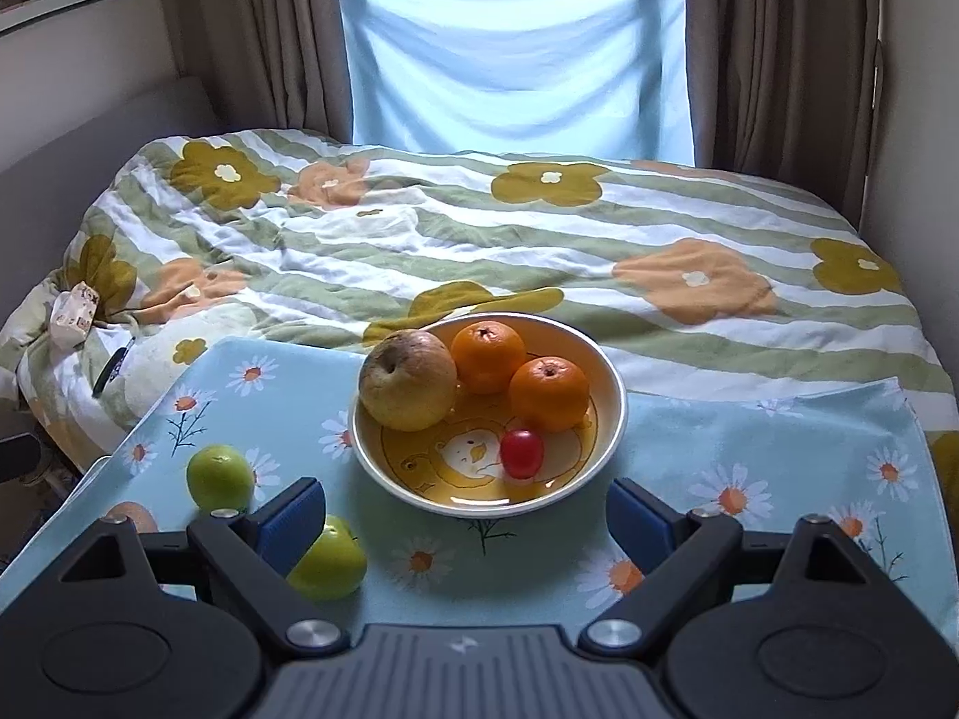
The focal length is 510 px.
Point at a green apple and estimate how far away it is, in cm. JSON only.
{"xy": [220, 476], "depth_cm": 32.9}
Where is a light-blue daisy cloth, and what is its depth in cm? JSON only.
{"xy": [845, 454], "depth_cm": 31.8}
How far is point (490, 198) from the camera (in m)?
1.12
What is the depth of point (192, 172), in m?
1.16
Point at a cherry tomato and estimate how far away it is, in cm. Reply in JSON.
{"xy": [521, 448], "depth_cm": 33.5}
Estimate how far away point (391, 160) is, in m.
1.27
